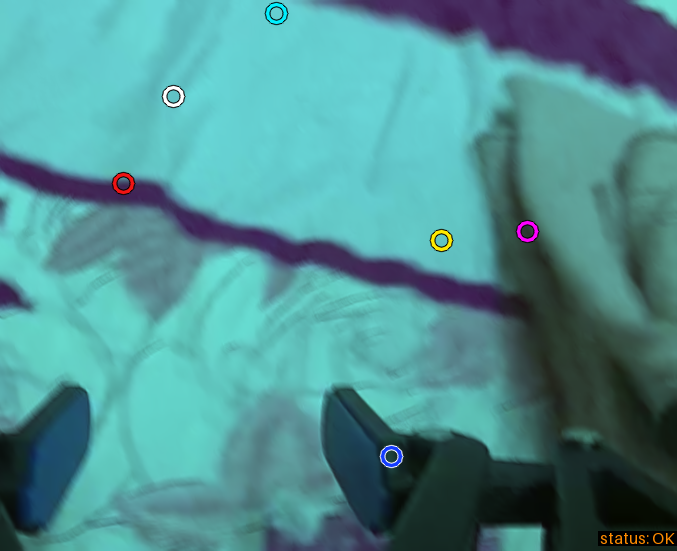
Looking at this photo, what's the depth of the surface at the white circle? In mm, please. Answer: approximately 318 millimetres
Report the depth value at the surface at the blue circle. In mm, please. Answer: approximately 110 millimetres
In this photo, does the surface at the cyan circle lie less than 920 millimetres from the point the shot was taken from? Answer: yep
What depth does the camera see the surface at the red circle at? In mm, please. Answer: approximately 275 millimetres
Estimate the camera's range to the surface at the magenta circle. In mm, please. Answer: approximately 294 millimetres
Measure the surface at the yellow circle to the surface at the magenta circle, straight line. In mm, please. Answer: approximately 40 millimetres
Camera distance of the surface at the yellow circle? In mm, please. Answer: approximately 302 millimetres
